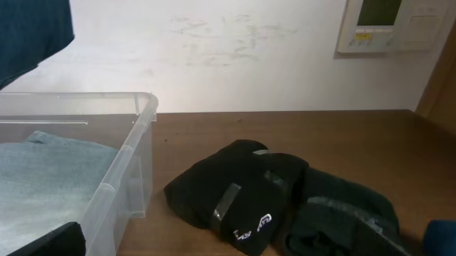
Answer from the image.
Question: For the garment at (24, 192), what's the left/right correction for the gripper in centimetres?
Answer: left 20.0 centimetres

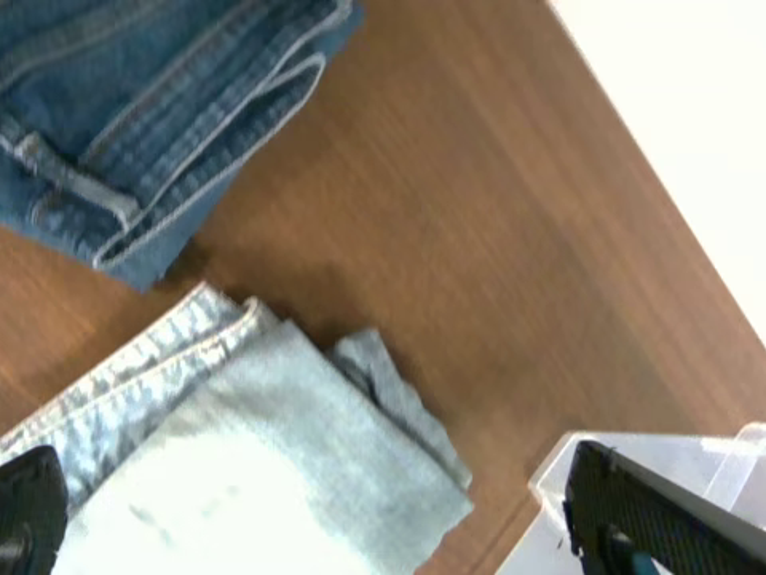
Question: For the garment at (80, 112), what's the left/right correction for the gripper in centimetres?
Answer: left 11.6 centimetres

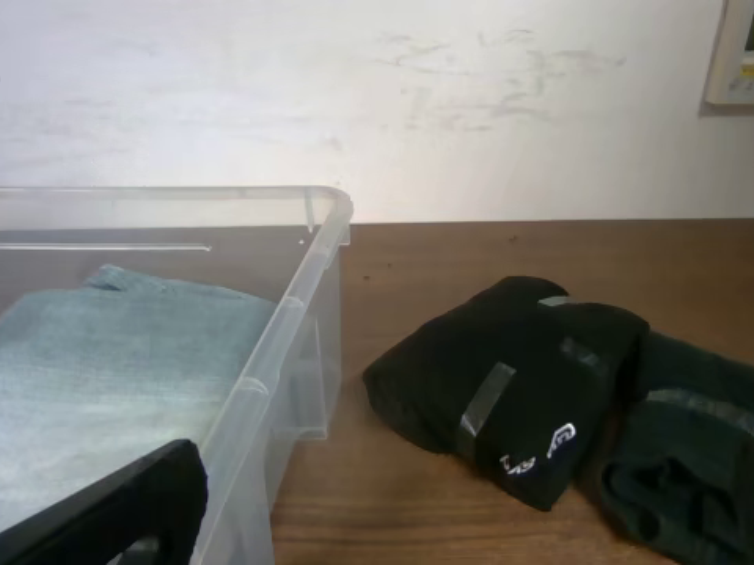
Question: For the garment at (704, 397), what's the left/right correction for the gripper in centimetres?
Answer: right 15.5 centimetres

